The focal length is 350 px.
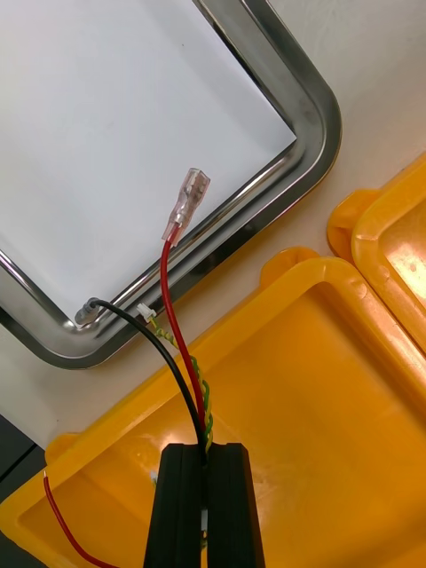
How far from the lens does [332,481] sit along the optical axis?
31.4 cm

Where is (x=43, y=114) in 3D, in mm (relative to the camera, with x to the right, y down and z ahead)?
(-107, -112, 230)

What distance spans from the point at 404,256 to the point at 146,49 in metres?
0.23

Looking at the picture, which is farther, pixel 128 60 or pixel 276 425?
pixel 276 425

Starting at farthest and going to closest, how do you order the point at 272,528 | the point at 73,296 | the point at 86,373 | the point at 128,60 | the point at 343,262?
the point at 272,528
the point at 86,373
the point at 73,296
the point at 128,60
the point at 343,262

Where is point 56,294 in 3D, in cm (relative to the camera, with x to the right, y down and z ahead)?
(-11.4, 0.8, 26.7)

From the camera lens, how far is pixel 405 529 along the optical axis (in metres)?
0.33

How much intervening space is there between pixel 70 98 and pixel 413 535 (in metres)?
0.47

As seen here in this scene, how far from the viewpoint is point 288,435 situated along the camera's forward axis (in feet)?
0.98

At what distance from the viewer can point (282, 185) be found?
0.22 meters

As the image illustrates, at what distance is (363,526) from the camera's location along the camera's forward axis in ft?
1.08

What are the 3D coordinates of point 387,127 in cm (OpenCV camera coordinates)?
(12.2, -10.5, 23.3)

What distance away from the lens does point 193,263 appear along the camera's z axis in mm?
234

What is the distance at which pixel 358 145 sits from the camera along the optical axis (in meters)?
0.24

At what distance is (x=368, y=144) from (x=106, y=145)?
177 mm

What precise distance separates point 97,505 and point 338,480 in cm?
21.7

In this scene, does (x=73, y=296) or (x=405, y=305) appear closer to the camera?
(x=405, y=305)

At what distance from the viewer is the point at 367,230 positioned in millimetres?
185

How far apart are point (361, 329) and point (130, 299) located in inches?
6.30

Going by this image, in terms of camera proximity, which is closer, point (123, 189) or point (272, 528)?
point (123, 189)

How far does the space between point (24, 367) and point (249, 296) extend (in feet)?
0.64

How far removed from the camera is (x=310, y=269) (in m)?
0.19

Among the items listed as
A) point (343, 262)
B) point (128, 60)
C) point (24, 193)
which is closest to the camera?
point (343, 262)
